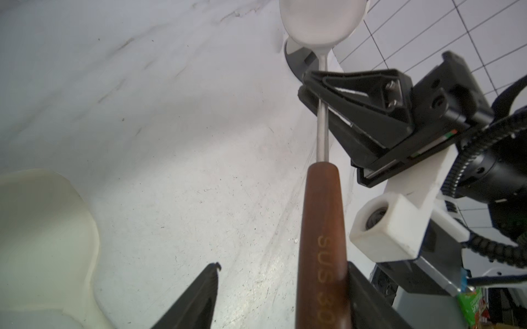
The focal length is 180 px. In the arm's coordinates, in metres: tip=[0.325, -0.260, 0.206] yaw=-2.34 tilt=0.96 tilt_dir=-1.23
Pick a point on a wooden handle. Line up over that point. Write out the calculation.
Wooden handle: pixel (322, 228)
Where the gripper would land: (273, 269)
Error right in the picture ≈ 0.012 m
Error up in the picture ≈ 0.018 m
Picture right, in the arm's axes = (cos(yaw), sin(yaw)) = (cos(-2.34), sin(-2.34)) = (-0.696, -0.718)
Picture up, in the arm's axes = (-sin(yaw), cos(yaw)) = (0.718, -0.696)
Move = error right * picture right + error up * picture up = 0.012 * (-0.696, -0.718) + 0.018 * (0.718, -0.696) = (0.005, -0.021) m
Target = tip + move = (0.325, -0.260) + (0.005, -0.021) = (0.330, -0.281) m
Distance to move = sqrt(0.005^2 + (-0.021)^2) = 0.022 m
Lined up to begin with (within 0.02 m)? 0.022 >= 0.02, so no
